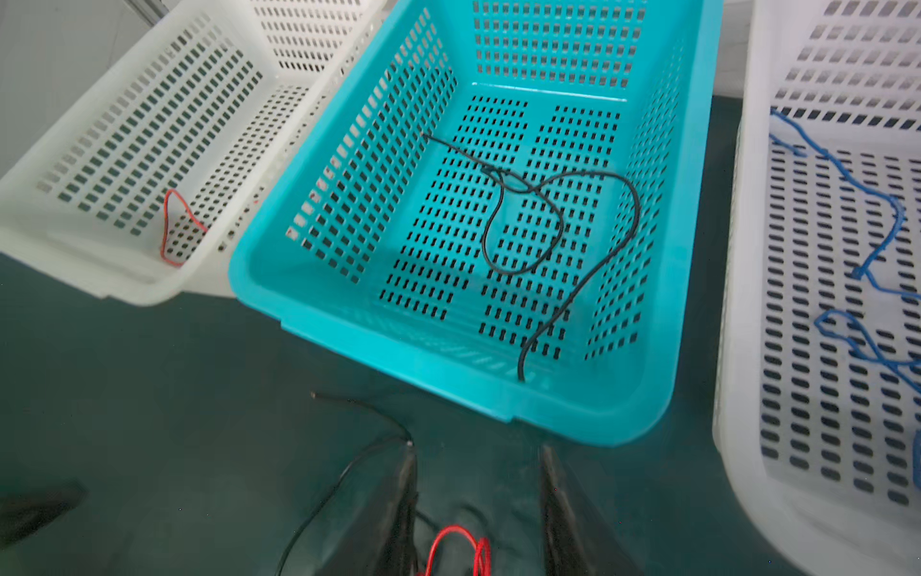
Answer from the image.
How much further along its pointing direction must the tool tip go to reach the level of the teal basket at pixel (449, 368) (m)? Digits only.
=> 0.062
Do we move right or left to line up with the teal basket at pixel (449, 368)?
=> left
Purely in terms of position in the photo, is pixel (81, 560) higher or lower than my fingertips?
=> lower
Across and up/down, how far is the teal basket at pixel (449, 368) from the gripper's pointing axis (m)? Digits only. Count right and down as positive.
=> [-0.012, 0.022]
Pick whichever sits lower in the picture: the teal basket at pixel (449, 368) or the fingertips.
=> the fingertips
